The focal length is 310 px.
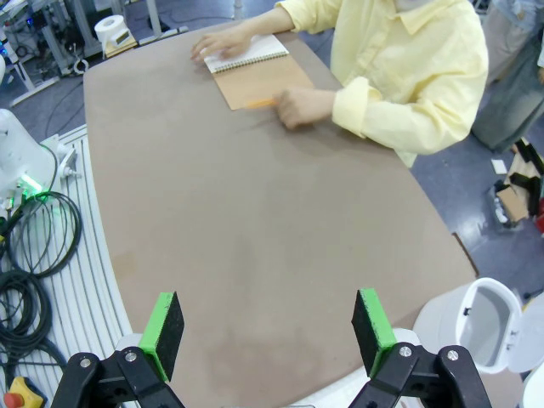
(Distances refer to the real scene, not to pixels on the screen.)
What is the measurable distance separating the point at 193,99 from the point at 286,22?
35.2 cm

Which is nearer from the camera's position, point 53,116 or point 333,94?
point 333,94

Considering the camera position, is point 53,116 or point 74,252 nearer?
point 74,252

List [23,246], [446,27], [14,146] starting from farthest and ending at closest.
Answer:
[23,246], [14,146], [446,27]

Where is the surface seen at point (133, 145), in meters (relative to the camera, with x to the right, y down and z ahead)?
(-0.283, -0.137, 0.581)

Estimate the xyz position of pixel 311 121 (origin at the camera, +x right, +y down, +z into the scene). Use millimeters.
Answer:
(77, -176, 574)

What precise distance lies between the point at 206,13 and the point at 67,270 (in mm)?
2600

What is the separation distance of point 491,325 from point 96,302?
761 millimetres

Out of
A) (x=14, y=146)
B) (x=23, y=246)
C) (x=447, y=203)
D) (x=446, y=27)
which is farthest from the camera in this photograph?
(x=447, y=203)

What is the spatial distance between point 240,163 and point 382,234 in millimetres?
293

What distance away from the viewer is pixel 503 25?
1066mm

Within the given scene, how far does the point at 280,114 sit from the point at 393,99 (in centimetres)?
26.8

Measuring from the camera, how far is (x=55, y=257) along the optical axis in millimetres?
604

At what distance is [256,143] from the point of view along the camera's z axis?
1.954 feet

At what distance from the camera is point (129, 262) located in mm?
480

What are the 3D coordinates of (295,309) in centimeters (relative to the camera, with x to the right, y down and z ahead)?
(3.7, 15.2, 46.6)

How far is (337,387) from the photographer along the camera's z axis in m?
0.41

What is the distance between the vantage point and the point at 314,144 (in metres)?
0.60

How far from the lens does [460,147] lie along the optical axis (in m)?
1.84

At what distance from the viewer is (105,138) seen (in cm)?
58.7

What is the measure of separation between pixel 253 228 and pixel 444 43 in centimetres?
51.4

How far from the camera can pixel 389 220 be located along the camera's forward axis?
0.54m

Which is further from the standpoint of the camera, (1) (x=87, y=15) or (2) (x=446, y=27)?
(1) (x=87, y=15)
